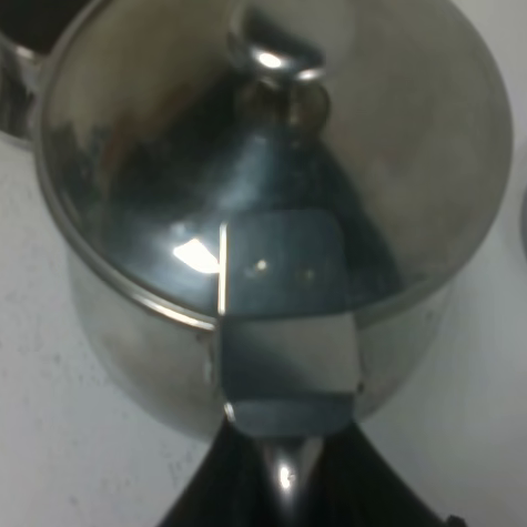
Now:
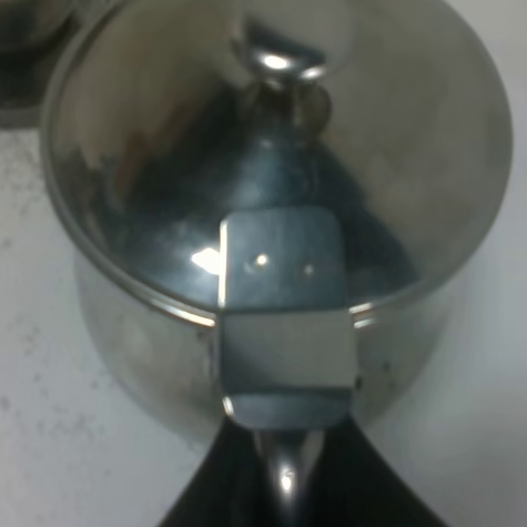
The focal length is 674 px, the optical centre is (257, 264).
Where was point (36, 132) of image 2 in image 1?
hidden
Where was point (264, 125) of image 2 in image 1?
moved
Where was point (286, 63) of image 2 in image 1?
moved
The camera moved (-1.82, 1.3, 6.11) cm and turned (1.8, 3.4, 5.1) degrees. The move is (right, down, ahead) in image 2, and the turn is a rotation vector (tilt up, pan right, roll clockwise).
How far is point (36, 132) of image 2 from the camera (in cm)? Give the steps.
In image 1: hidden, so can't triangulate
Depth ≈ 19.8 cm
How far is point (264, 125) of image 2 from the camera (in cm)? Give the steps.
In image 1: it moved, so can't triangulate
Depth ≈ 12.3 cm
